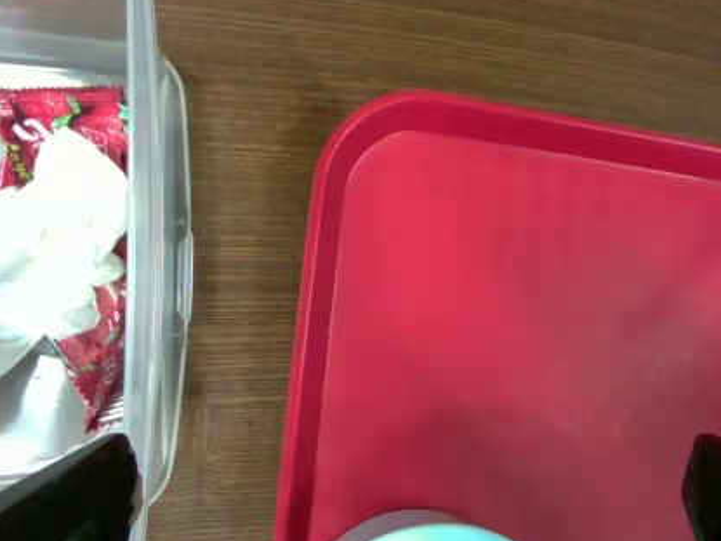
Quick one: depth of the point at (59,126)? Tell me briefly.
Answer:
That's 0.215 m.
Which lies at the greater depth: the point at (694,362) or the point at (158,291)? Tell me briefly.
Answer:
It would be the point at (694,362).
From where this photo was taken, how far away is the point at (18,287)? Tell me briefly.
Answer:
0.207 m, roughly.
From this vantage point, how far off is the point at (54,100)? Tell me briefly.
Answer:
Depth: 0.220 m.
